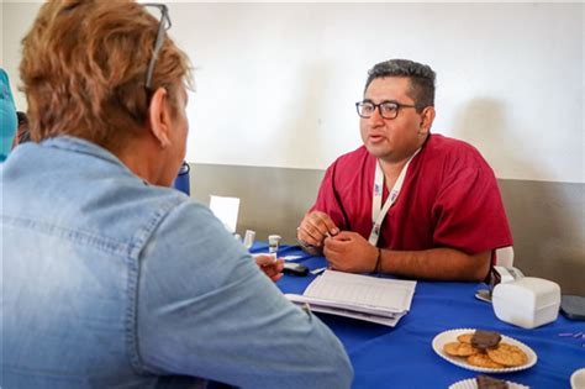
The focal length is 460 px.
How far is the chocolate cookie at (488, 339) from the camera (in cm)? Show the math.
Endpoints: (470, 340), (501, 339)
Real span ≈ 5.8 cm
Apparent span = √((501 − 470)² + (340 − 339)²) = 31 px
Depth = focal length × real span ÷ apparent span = 460 × 5.8 ÷ 31 = 86.1 cm
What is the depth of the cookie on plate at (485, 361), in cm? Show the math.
Endpoints: (466, 361), (503, 366)
Real span ≈ 6.8 cm
Apparent span = √((503 − 466)² + (366 − 361)²) = 37 px
Depth = focal length × real span ÷ apparent span = 460 × 6.8 ÷ 37 = 84.5 cm
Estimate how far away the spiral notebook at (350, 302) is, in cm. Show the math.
Endpoints: (284, 294), (409, 309)
Real span ≈ 29.9 cm
Apparent span = √((409 − 284)² + (309 − 294)²) = 126 px
Depth = focal length × real span ÷ apparent span = 460 × 29.9 ÷ 126 = 109.2 cm
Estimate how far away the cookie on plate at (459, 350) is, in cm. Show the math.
Endpoints: (443, 346), (476, 352)
Real span ≈ 6.2 cm
Apparent span = √((476 − 443)² + (352 − 346)²) = 34 px
Depth = focal length × real span ÷ apparent span = 460 × 6.2 ÷ 34 = 83.9 cm
